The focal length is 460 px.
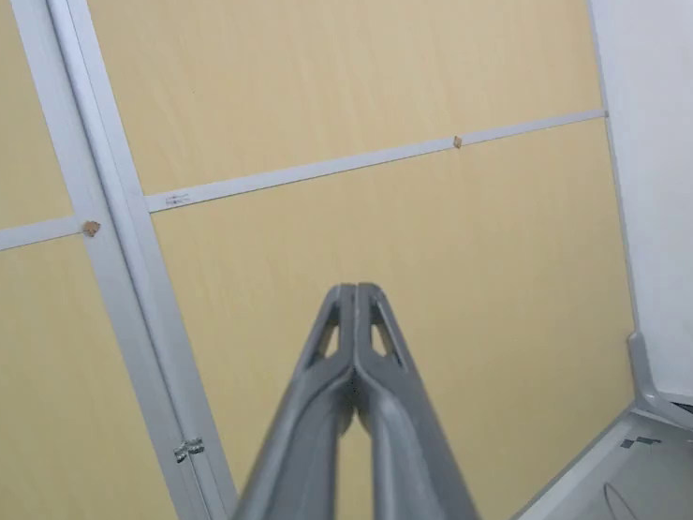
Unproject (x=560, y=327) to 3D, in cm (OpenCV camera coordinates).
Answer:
(43.1, 13.8, 90.4)

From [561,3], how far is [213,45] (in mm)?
754

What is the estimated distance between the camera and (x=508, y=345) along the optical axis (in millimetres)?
819

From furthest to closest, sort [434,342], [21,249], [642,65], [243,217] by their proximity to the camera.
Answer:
[642,65]
[434,342]
[243,217]
[21,249]

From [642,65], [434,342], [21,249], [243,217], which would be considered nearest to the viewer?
[21,249]

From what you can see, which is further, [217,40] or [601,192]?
[601,192]

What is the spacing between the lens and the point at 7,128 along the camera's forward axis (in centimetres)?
42.7

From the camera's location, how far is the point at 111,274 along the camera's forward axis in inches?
18.64

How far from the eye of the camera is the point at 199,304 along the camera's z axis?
0.523 metres

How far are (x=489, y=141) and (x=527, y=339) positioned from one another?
0.373 meters

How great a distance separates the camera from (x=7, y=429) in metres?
0.423

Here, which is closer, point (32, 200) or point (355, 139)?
point (32, 200)

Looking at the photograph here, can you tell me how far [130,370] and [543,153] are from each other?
0.792 m

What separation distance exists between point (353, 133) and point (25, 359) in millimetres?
457

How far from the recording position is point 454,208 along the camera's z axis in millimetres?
746

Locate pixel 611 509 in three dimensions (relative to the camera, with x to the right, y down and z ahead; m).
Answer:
(0.549, 0.520, 0.902)

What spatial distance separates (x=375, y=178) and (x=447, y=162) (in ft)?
0.490

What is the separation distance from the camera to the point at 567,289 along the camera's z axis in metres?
0.918

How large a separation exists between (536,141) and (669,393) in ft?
2.512

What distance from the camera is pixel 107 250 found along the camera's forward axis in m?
0.471

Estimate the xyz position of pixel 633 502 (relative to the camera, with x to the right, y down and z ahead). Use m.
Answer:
(0.594, 0.505, 0.896)

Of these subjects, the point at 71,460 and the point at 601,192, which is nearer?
the point at 71,460

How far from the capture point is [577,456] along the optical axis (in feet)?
3.088
